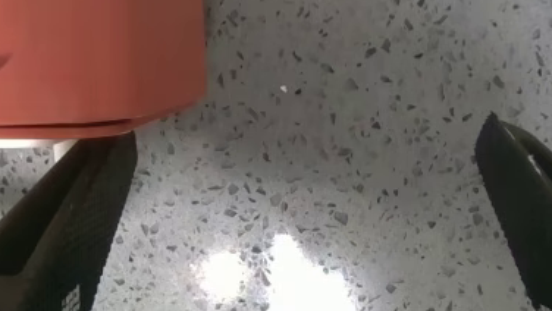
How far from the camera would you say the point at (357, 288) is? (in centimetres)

16

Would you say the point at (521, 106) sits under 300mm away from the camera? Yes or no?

yes

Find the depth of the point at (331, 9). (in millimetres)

148

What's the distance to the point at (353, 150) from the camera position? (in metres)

0.16

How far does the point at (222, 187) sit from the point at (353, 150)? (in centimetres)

5

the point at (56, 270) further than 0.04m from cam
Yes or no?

yes

